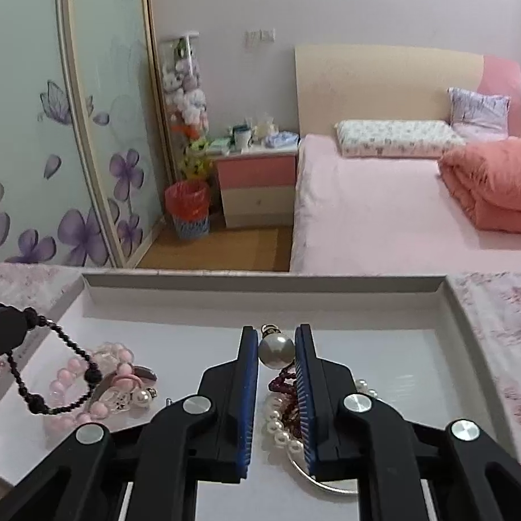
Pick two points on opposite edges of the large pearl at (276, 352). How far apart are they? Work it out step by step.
True size ≈ 1.3 cm
Opposite edges: (276, 332), (276, 369)
Size in pixels = 369 - 332 = 37 px
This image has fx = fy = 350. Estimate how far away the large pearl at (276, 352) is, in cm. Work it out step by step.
Distance from the camera = focal length * true size / size in pixels = 350 * 1.3 / 37 = 12.3 cm
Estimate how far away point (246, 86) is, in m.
2.02
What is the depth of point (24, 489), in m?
0.04
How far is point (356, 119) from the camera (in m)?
1.98
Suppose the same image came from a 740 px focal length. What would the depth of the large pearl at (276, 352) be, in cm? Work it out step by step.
Distance from the camera = focal length * true size / size in pixels = 740 * 1.3 / 37 = 26.0 cm
